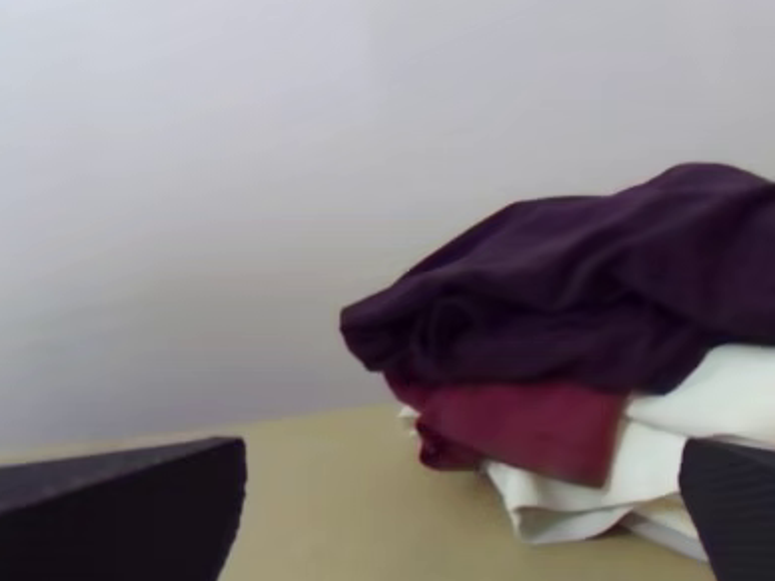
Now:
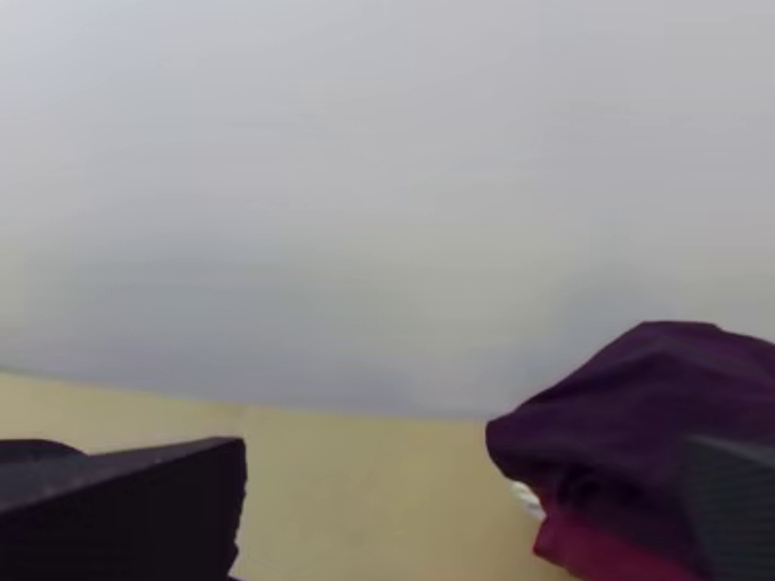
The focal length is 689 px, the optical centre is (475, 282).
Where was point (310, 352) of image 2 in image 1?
[199, 387]
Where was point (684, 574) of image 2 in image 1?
[591, 395]
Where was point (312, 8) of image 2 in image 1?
[170, 28]
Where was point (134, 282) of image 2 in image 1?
[25, 340]
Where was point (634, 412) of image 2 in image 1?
[492, 248]
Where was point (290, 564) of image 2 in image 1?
hidden
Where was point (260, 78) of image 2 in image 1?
[128, 103]
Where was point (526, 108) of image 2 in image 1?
[371, 84]
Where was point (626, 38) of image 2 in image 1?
[452, 1]
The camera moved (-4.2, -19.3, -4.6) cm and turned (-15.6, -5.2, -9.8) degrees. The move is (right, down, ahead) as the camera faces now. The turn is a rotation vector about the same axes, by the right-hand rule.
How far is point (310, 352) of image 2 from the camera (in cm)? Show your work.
Match in image 1: (199, 387)
Lens distortion: too large to triangulate
Depth by eye ≈ 71.8 cm
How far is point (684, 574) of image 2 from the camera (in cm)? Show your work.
Match in image 1: (591, 395)
Lens distortion: too large to triangulate
Depth by eye ≈ 35.9 cm
